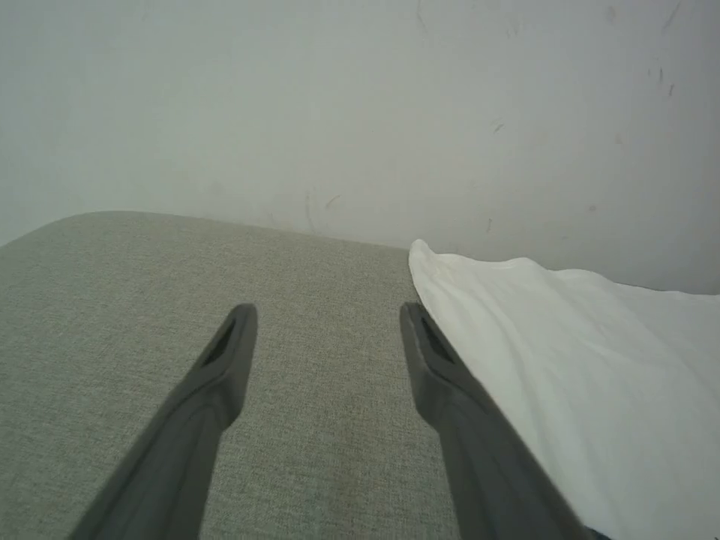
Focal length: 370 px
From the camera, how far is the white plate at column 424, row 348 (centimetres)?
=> I can't see the white plate here.
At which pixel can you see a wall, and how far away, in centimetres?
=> column 315, row 113, 48.7 centimeters
